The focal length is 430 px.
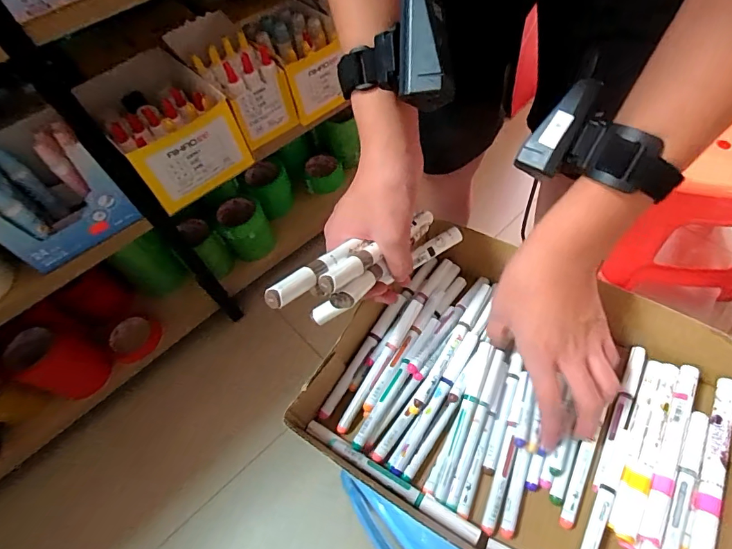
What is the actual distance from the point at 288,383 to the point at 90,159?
20.19 inches

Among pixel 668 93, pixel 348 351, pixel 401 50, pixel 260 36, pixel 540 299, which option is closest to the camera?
pixel 668 93

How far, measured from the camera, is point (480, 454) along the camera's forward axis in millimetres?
356

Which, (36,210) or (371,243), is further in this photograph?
(36,210)

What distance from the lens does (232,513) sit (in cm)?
74.9

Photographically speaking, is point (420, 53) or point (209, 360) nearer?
point (420, 53)

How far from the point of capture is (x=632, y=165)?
0.252 m

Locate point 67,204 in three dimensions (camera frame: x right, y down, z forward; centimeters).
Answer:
(-41.7, -9.9, 64.3)

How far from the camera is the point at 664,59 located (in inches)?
9.58

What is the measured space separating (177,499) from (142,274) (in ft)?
1.353

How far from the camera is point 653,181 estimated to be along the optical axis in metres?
0.254

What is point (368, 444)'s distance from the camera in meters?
0.374

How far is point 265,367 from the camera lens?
90.3cm

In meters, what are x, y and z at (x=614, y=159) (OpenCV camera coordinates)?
(0.154, -0.071, 0.257)

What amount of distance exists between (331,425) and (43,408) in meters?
0.638

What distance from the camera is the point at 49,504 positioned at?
770 mm

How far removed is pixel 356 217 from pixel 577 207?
15.9 centimetres

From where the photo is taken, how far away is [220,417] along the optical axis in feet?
2.830

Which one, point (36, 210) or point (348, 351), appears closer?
point (348, 351)

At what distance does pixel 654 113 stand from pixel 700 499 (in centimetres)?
28.2

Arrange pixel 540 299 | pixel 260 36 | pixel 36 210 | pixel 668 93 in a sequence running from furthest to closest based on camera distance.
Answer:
pixel 260 36
pixel 36 210
pixel 540 299
pixel 668 93

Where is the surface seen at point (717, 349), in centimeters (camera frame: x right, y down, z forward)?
(28.9, 6.2, 33.6)

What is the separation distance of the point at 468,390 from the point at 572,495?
11.1 centimetres
